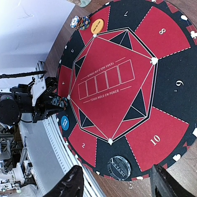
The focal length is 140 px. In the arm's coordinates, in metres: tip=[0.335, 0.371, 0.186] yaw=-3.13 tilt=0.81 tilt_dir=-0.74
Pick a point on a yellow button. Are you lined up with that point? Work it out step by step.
Yellow button: pixel (97, 25)
Where the gripper would land if lowered vertically: (174, 135)
Offset right in the image ≈ -0.182 m
Offset up in the image ≈ 0.287 m
Image right, in the arm's axes = (cos(yaw), sin(yaw)) = (cos(-3.13), sin(-3.13)) = (-1.000, -0.012)
Image up, in the arm's axes = (-sin(yaw), cos(yaw)) = (0.012, -1.000)
Move = offset right × image right + offset up × image up = -0.182 × (-1.000, -0.012) + 0.287 × (0.012, -1.000) = (0.185, -0.285) m
Target = tip + move = (0.335, 0.371) + (0.185, -0.285) = (0.520, 0.086) m
Distance to move = √(0.185² + (-0.285)²) = 0.340 m
Lined up (within 0.02 m)? 0.340 ≥ 0.02, so no
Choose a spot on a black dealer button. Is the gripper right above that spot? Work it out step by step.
Black dealer button: pixel (119, 168)
Where the gripper would land if lowered vertically: (174, 135)
Offset right in the image ≈ -0.122 m
Offset up in the image ≈ -0.085 m
Image right, in the arm's axes = (cos(yaw), sin(yaw)) = (cos(-3.13), sin(-3.13)) = (-1.000, -0.012)
Image up, in the arm's axes = (-sin(yaw), cos(yaw)) = (0.012, -1.000)
Move = offset right × image right + offset up × image up = -0.122 × (-1.000, -0.012) + (-0.085) × (0.012, -1.000) = (0.121, 0.086) m
Target = tip + move = (0.335, 0.371) + (0.121, 0.086) = (0.456, 0.457) m
Distance to move = √(0.121² + 0.086²) = 0.148 m
Lined up (within 0.02 m)? 0.148 ≥ 0.02, so no
